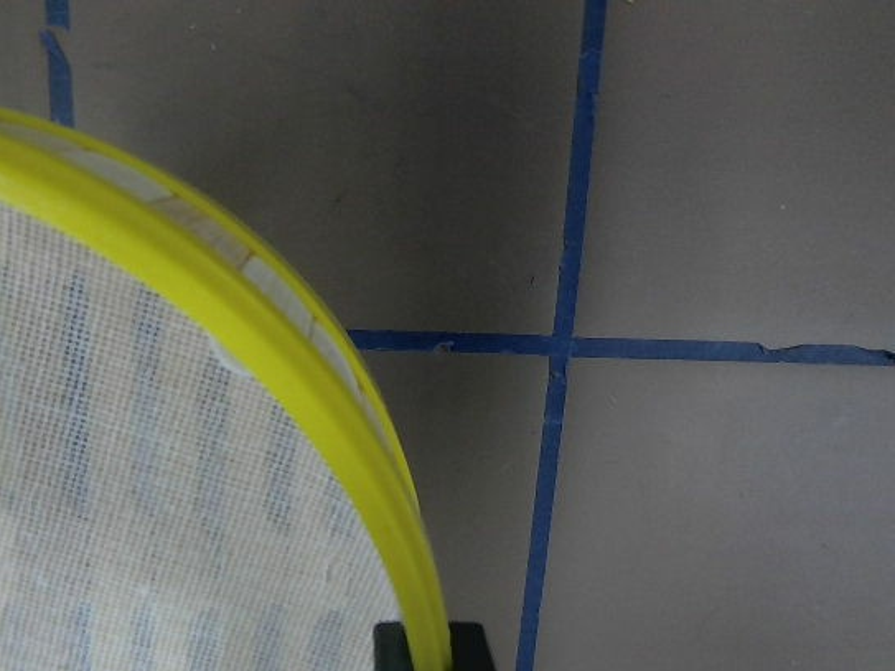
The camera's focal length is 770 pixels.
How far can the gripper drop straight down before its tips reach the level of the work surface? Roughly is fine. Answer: Approximately 229 mm
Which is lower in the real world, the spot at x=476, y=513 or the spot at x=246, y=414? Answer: The spot at x=476, y=513
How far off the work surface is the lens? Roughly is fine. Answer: Approximately 368 mm
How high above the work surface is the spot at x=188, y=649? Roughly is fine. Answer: Approximately 195 mm
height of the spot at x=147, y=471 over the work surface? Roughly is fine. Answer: Approximately 194 mm
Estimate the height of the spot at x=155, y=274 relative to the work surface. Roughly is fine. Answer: Approximately 259 mm
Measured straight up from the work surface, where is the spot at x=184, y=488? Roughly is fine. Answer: Approximately 197 mm
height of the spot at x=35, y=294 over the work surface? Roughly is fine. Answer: Approximately 201 mm
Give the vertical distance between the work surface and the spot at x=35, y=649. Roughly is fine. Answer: Approximately 189 mm
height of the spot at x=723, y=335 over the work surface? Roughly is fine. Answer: Approximately 0 mm
